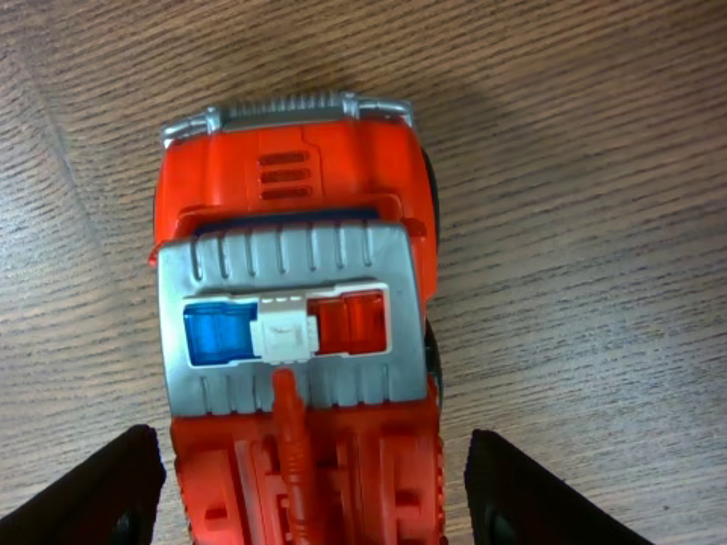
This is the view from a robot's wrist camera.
* **estimated depth of pixel (542,280):** 147 mm
* **farther from lens, pixel (70,182) or pixel (718,215):** Pixel (718,215)
* **real distance pixel (349,438) to pixel (718,215):** 130 mm
* **pixel (611,509) ↔ pixel (667,162) distance:** 115 mm
* **pixel (667,162) depth value:** 141 mm
* **farther from lens, pixel (131,61) or pixel (611,509):** Pixel (611,509)
* **distance pixel (131,61) to pixel (70,182):** 37 mm
